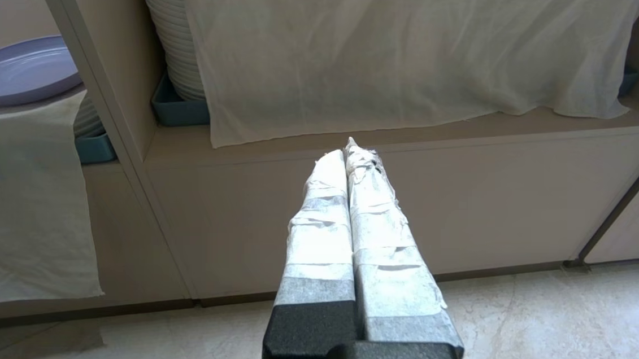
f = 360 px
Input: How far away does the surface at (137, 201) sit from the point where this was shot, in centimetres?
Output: Approximately 54.5 cm.
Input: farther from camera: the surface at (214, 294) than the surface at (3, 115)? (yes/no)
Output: Yes
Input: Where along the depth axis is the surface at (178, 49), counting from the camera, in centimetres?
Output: The camera is 52.4 cm from the surface at (178, 49).
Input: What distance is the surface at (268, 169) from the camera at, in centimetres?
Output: Depth: 53.3 cm.
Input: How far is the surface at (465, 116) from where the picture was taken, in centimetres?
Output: About 56.9 cm.
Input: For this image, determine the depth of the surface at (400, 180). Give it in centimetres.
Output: I'd estimate 57.9 cm.
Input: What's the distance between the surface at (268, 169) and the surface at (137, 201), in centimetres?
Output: 20.7 cm
